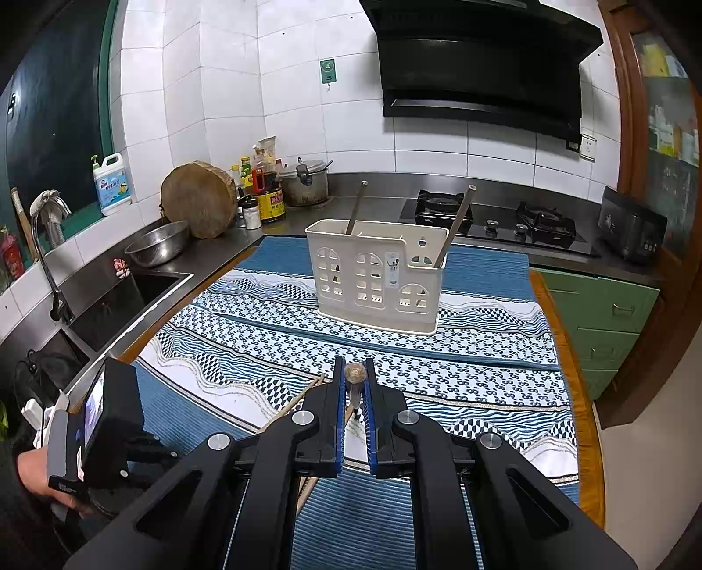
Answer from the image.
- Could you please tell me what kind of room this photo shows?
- A kitchen.
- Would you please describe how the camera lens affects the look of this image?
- The image has a wide-angle, fisheye look, with curved lines and dark corners.
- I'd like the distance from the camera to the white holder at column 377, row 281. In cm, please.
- Estimated at 36.1 centimetres.
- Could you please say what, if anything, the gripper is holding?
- The gripper appears to be holding a slim, light brown stick-like object between its jaw tips.
